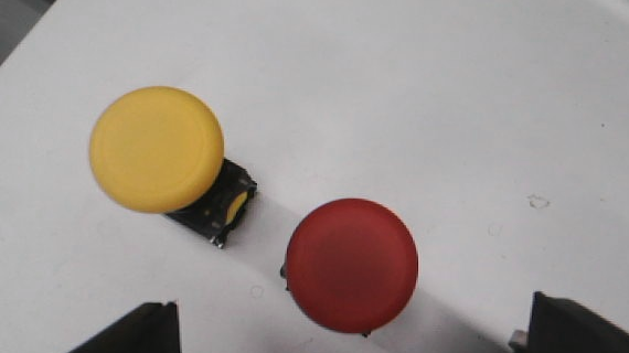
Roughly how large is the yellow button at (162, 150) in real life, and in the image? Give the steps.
Actual size ~ 3.8 cm
Edge pixels: (89, 150), (223, 150)
Size in the image = 223 - 89 = 134 px
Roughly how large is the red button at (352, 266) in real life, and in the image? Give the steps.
Actual size ~ 3.9 cm
Edge pixels: (352, 199), (352, 332)
Size in the image = 332 - 199 = 133 px
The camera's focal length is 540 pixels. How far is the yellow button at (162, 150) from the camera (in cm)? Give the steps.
Distance from the camera = focal length * actual size / size in the image = 540 * 3.8 / 134 = 15.3 cm
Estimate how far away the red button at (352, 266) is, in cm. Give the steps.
Distance from the camera = focal length * actual size / size in the image = 540 * 3.9 / 133 = 15.8 cm
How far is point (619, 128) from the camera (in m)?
0.25
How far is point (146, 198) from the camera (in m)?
0.16
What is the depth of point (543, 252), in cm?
23.4
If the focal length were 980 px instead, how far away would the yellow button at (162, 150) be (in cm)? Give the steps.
Distance from the camera = focal length * actual size / size in the image = 980 * 3.8 / 134 = 27.8 cm
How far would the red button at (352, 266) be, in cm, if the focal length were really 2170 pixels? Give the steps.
Distance from the camera = focal length * actual size / size in the image = 2170 * 3.9 / 133 = 63.6 cm
